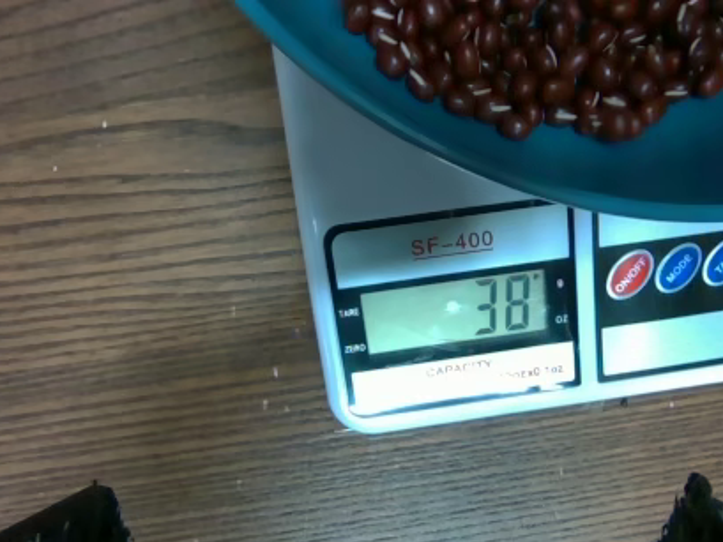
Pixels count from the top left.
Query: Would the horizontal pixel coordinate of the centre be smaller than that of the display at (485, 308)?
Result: yes
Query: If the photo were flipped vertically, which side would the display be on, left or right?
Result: right
